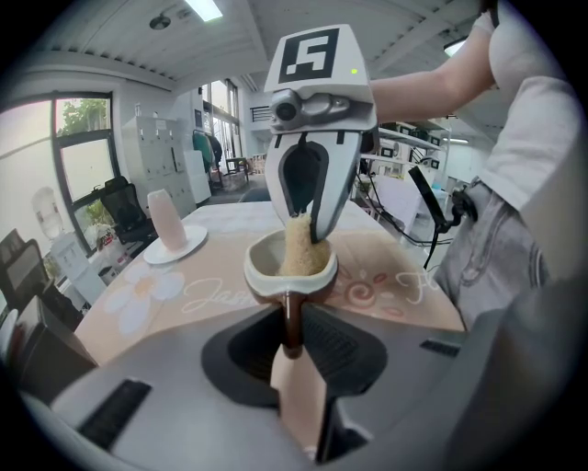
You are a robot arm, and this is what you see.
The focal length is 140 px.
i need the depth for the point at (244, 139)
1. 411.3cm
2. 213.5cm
1
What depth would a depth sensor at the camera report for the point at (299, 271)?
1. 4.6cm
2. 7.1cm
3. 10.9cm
3
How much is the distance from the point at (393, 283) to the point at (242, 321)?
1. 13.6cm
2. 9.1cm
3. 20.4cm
3
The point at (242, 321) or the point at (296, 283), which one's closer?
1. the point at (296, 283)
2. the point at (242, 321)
2
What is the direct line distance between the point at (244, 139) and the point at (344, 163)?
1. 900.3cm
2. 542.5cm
2
